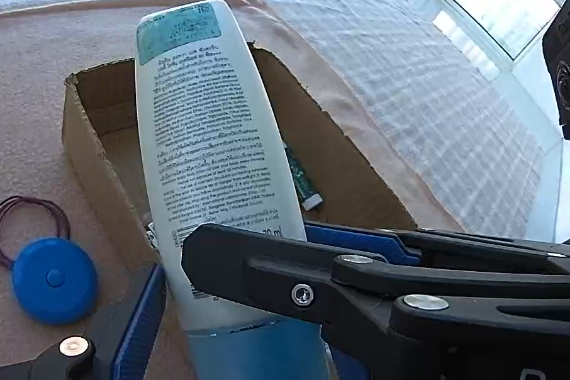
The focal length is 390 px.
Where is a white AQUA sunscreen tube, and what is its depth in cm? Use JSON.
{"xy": [212, 150], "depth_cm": 11.5}
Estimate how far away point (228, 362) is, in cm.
10.5
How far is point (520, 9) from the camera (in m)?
1.101
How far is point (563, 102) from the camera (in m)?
0.104
